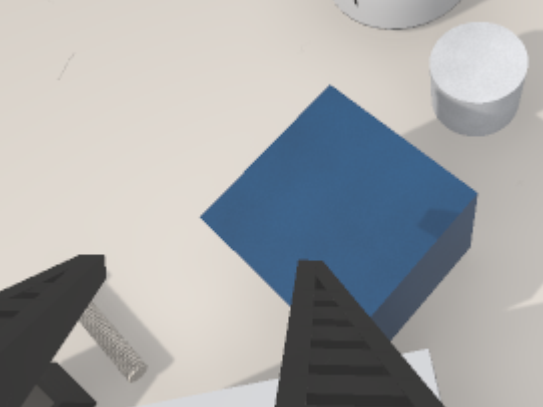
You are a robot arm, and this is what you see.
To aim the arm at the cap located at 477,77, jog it 7 cm to the right and 2 cm up.
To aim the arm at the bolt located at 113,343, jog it 6 cm to the left and 7 cm down.
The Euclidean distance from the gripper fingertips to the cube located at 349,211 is 6 cm.
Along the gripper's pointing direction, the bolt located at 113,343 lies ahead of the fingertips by 8 cm.
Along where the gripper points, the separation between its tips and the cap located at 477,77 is 11 cm.
